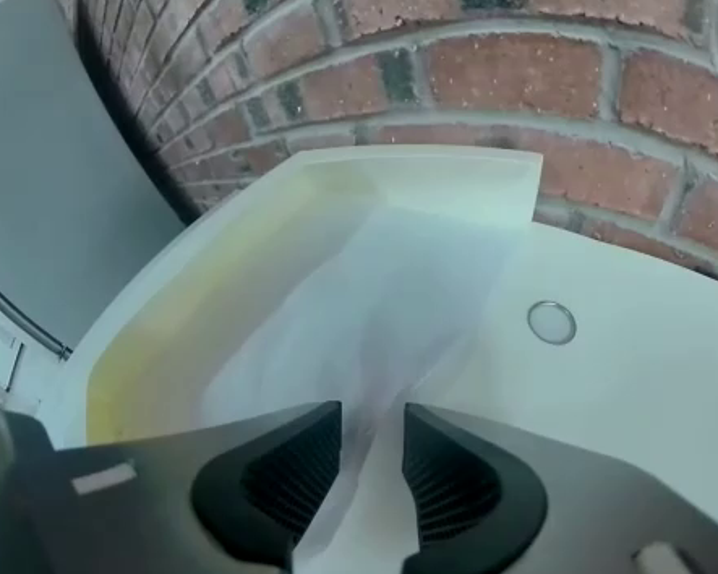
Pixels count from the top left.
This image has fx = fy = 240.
Prompt: Tell which is farther away: the spot at pixel (209,146) or the spot at pixel (446,498).
Response: The spot at pixel (209,146) lies farther out.

Prompt: Kindly provide the distance between the spot at pixel (496,80) and the spot at pixel (506,281).
Response: Approximately 131 millimetres.

Prompt: distance from the spot at pixel (209,146) to the spot at pixel (454,484)?
Response: Roughly 537 millimetres.

Prompt: what's the real distance the spot at pixel (367,453) to the spot at pixel (214,203)
Response: ~659 millimetres

Prompt: Give me the range from the camera to the spot at pixel (214,203).
Response: Looks like 565 millimetres.

Prompt: Which object has the greater depth, the spot at pixel (454,484) or the spot at pixel (496,80)?
Response: The spot at pixel (496,80), by depth.

Prompt: Say the depth of the spot at pixel (506,281).
Response: It's roughly 143 millimetres from the lens.

